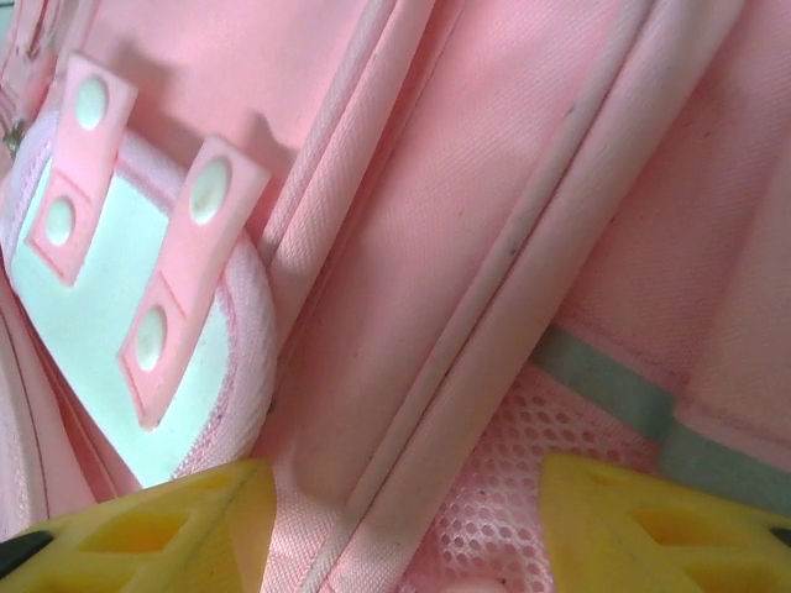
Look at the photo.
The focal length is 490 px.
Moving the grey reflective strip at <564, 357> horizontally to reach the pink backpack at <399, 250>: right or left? left
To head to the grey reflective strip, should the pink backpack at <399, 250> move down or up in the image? down
